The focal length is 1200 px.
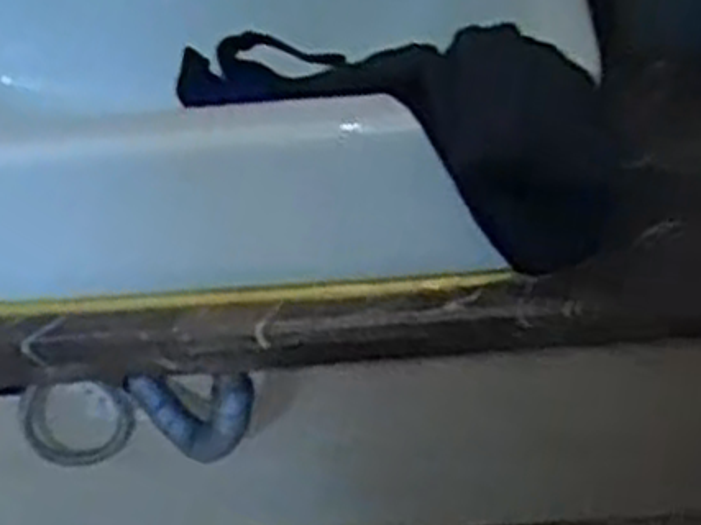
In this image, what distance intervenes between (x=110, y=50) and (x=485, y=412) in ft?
1.772

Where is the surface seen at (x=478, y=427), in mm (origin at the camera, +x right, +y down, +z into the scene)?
(129, 167, 1205)

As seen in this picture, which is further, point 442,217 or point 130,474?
point 130,474

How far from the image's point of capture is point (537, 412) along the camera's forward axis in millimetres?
1182

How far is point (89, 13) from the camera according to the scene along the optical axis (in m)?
0.824

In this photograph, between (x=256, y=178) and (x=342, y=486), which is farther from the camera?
(x=342, y=486)

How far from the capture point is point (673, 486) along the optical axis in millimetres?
1258

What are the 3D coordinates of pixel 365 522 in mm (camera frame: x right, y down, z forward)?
(16, 284, 1306)

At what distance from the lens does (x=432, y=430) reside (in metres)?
1.208

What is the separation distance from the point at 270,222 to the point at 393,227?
6.5cm

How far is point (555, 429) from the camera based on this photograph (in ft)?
3.939

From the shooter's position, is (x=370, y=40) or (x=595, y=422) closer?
(x=370, y=40)

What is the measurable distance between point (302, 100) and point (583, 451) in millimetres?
770

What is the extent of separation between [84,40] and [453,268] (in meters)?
0.360

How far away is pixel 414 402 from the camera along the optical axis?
3.863ft

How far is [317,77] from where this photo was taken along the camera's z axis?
598 mm

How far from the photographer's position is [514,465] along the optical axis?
124.9cm

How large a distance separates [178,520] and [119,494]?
0.072 metres

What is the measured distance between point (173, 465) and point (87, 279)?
59.2 centimetres

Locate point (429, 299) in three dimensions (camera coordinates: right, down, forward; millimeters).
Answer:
(39, 18, 597)

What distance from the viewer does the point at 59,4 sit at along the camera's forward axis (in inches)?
31.96

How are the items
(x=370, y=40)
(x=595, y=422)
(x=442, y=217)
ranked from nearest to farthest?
(x=442, y=217) < (x=370, y=40) < (x=595, y=422)

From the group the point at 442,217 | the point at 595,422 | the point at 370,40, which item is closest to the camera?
the point at 442,217
